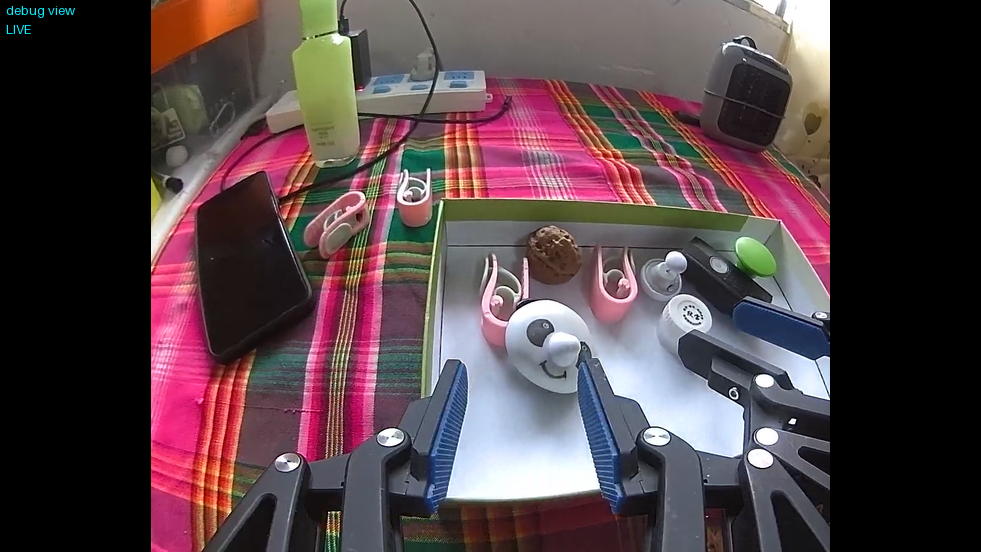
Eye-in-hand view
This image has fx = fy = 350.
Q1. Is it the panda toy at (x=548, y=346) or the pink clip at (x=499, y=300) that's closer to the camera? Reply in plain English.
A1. The panda toy, it seems.

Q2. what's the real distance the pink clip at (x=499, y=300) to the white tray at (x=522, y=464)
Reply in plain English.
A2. Looks like 74mm.

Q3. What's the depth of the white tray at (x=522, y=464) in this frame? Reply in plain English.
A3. 131mm.

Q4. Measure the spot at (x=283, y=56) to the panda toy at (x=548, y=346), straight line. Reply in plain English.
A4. roughly 572mm

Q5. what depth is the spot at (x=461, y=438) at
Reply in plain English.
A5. The spot at (x=461, y=438) sits about 138mm away.

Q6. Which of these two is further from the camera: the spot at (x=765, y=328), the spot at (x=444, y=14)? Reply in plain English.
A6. My answer is the spot at (x=444, y=14).

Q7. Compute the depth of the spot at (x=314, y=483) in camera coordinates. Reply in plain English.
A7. Maybe 66mm.

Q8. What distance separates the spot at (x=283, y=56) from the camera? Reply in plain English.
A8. Somewhere near 403mm.

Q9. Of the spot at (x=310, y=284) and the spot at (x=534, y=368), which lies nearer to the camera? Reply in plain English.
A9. The spot at (x=534, y=368) is the nearer one.

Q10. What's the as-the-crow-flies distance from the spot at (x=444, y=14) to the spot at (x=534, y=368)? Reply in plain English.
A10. They're about 504mm apart.

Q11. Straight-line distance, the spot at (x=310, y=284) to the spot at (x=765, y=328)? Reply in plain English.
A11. Approximately 245mm.

